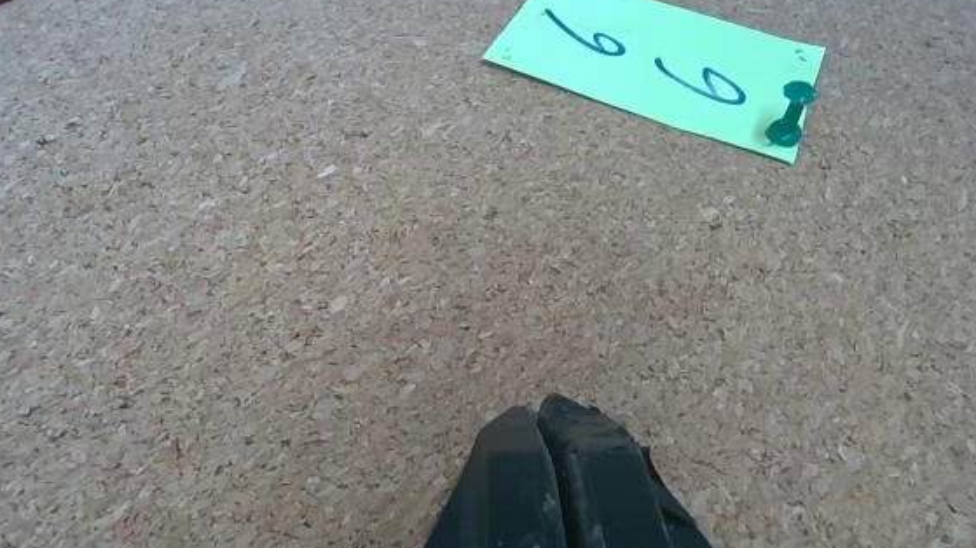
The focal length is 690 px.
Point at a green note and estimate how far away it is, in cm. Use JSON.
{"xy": [704, 75], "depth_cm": 16.9}
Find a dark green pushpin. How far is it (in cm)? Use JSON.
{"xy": [786, 133], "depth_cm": 15.5}
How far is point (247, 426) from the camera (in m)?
0.10
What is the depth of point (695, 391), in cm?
11.3
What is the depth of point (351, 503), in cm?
9.9
